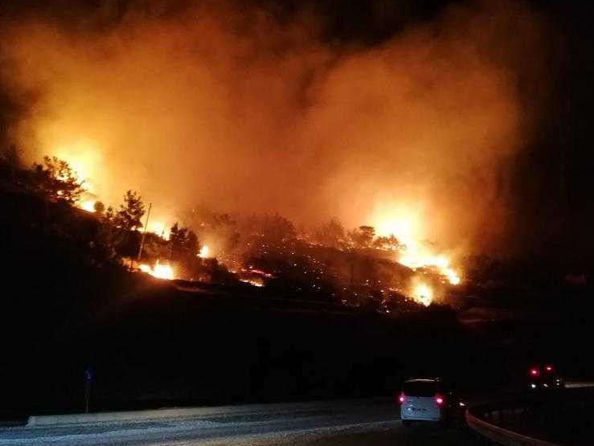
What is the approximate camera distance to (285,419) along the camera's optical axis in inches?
805

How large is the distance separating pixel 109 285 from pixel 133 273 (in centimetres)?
428

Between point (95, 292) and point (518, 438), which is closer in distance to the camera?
point (518, 438)

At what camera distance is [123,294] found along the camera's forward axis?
3725 cm

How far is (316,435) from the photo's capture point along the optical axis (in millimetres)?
15877

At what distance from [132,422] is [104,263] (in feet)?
82.2

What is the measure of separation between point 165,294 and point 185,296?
1.95 meters

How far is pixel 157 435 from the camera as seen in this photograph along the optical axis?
15.2 m

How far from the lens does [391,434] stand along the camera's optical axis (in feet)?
55.7

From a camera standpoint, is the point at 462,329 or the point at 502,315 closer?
the point at 462,329

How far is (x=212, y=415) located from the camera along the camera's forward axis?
21.8 meters

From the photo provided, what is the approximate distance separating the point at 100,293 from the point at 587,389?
28.5m

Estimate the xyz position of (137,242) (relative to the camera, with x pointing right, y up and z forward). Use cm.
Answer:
(-1446, -176, 5407)

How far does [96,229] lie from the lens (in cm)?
4793

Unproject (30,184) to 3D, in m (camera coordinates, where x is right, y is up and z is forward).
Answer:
(-23.68, 3.42, 52.72)

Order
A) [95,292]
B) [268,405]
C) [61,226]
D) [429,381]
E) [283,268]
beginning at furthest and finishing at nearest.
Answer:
1. [283,268]
2. [61,226]
3. [95,292]
4. [268,405]
5. [429,381]

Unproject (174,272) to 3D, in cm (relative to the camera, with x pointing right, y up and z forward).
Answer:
(-1087, -437, 5300)

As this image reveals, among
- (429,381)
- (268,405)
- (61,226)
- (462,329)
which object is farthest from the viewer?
(462,329)

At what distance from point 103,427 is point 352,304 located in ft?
145

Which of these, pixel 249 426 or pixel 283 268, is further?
pixel 283 268

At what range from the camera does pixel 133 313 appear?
116 feet

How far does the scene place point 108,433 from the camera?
50.2ft

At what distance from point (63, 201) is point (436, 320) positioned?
121 feet
